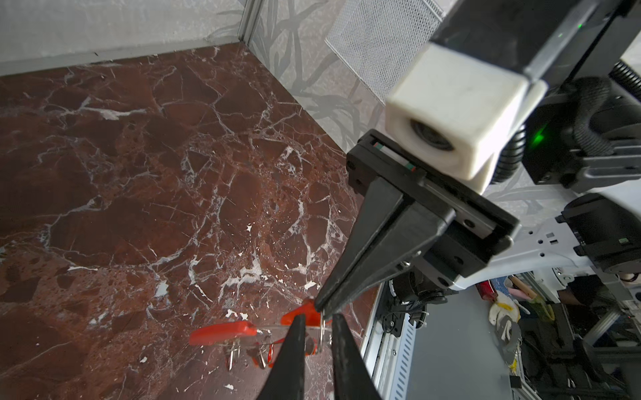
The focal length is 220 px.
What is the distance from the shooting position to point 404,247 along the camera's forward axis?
119 mm

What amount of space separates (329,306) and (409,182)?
3.12 inches

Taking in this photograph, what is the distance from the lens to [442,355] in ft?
1.81

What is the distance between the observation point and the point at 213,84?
1.772 feet

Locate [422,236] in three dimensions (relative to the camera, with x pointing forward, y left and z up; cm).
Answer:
(11.7, -5.4, -1.8)

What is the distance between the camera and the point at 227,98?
1.788 feet

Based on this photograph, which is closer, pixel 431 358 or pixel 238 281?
pixel 238 281

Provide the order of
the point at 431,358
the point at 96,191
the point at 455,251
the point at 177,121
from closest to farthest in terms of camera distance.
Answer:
the point at 455,251, the point at 96,191, the point at 177,121, the point at 431,358

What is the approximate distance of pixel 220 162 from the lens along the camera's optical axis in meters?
0.46

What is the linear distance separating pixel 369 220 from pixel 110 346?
347 mm

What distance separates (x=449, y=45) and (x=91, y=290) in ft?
1.36

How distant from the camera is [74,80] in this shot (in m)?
0.38

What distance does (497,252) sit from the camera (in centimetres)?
12.2

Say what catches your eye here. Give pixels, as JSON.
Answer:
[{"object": "red sleeve", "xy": [222, 332]}]

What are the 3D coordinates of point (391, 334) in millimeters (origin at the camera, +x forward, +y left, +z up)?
(492, -159, -278)

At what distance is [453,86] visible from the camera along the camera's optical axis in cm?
6.1

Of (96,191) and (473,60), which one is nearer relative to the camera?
(473,60)

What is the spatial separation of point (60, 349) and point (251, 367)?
0.715 ft
